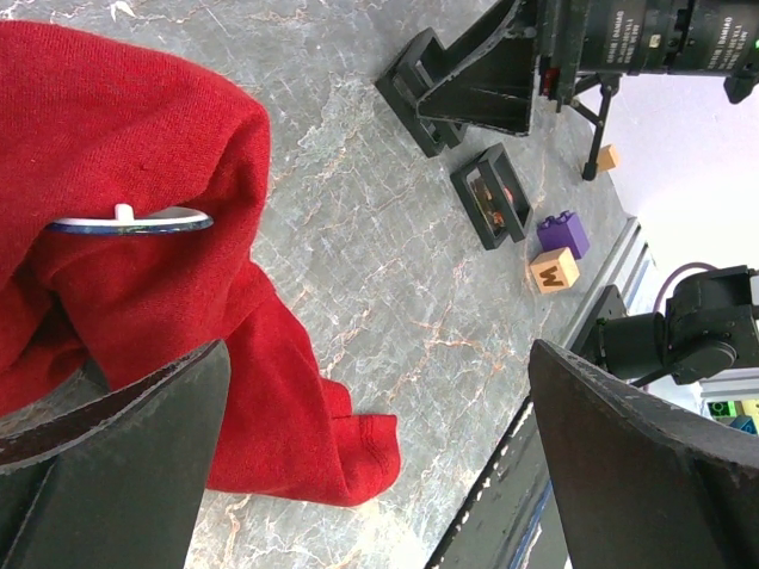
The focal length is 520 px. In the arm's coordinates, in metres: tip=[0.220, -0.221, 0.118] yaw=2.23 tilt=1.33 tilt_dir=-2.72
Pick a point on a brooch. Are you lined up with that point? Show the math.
Brooch: pixel (131, 222)
Where the gripper would land if it went straight down: (247, 384)
Gap right in the image ~ -0.068 m
Gap up in the image ~ 0.023 m
Image right, in the arm's axes = (cos(yaw), sin(yaw)) = (cos(2.23), sin(2.23)) = (-0.612, 0.790)
Image up, in the arm's axes = (-sin(yaw), cos(yaw)) = (-0.790, -0.612)
Move = gap right * image right + gap up * image up = -0.068 * (-0.612, 0.790) + 0.023 * (-0.790, -0.612) = (0.023, -0.068) m
Target = tip + move = (0.220, -0.221) + (0.023, -0.068) = (0.243, -0.289) m
Length of the move = sqrt(0.023**2 + (-0.068)**2) = 0.072 m
Lined up (within 0.02 m)? 0.072 >= 0.02, so no
